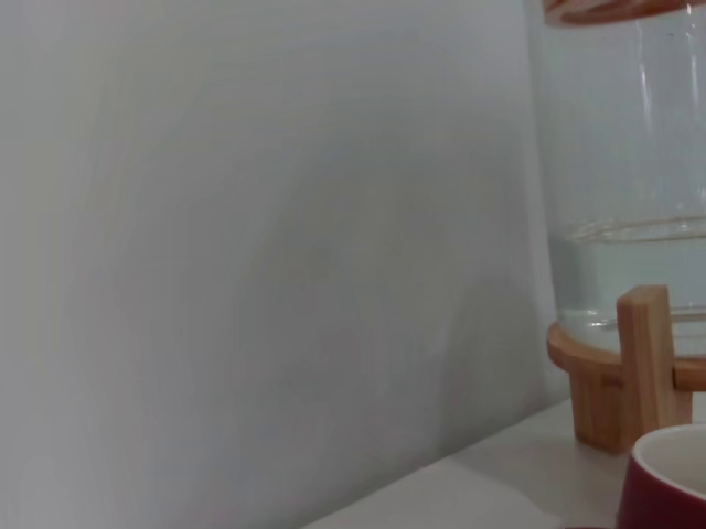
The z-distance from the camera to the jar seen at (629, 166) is 0.368 m.
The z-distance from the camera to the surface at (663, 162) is 0.363 m.
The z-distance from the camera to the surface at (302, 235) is 0.427 m.
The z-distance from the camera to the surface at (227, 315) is 0.400 m.
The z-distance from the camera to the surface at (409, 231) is 0.476 m.
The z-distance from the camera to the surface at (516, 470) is 0.458 m.
